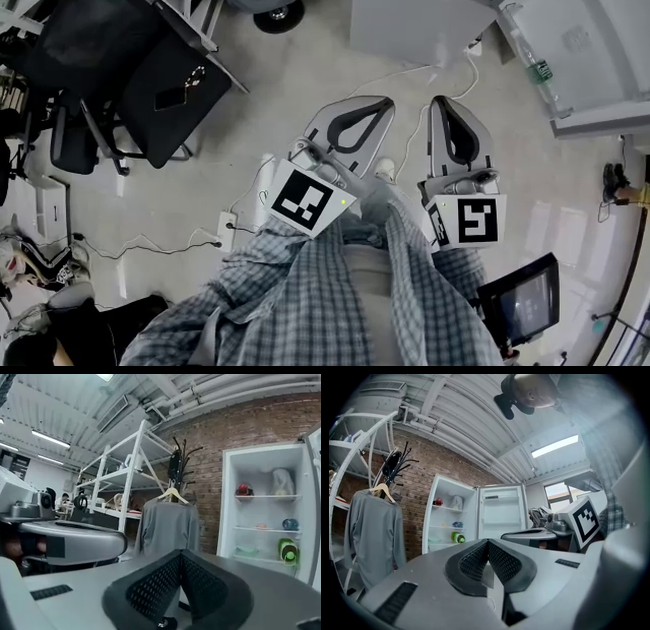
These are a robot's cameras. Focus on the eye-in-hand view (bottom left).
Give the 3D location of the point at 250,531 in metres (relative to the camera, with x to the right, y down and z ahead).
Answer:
(0.691, 0.242, 0.801)

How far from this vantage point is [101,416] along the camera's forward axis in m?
2.367

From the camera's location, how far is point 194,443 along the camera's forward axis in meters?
1.494

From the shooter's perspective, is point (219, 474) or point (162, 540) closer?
point (162, 540)

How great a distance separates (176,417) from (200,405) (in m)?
0.518

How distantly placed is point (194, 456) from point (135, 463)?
739 millimetres

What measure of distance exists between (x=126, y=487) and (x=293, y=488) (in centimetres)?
129.3

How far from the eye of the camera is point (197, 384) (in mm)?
1249

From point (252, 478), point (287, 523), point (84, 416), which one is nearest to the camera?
point (287, 523)

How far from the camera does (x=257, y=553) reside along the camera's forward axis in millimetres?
661

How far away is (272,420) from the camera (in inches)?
31.08

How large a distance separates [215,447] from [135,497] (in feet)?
4.975

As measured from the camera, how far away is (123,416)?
6.310 feet

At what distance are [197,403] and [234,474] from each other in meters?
1.216

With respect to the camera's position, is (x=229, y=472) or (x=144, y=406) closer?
(x=229, y=472)

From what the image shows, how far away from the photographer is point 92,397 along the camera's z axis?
1.813m

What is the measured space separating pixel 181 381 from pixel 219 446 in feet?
3.803

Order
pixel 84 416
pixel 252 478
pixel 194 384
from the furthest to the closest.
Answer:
pixel 84 416 → pixel 194 384 → pixel 252 478

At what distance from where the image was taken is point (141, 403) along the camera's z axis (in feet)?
5.803

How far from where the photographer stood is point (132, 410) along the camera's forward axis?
5.846 ft

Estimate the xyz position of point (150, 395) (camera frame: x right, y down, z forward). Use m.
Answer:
(-0.234, -1.764, 1.671)

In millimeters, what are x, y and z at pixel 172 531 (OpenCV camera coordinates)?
(80, 211, 885)

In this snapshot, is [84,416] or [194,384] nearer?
[194,384]
